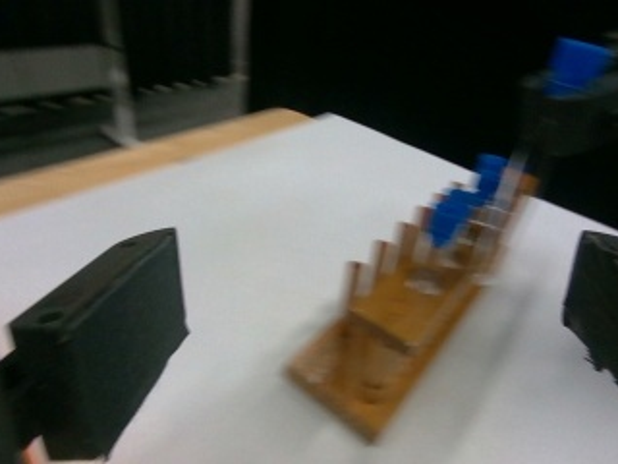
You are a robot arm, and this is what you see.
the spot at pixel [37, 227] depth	35.5 centimeters
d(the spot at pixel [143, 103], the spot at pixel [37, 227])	208.2 centimeters
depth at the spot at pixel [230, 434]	23.1 centimeters
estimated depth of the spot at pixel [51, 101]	201.8 centimeters
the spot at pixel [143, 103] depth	222.5 centimeters
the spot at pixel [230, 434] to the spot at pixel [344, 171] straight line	33.9 centimeters
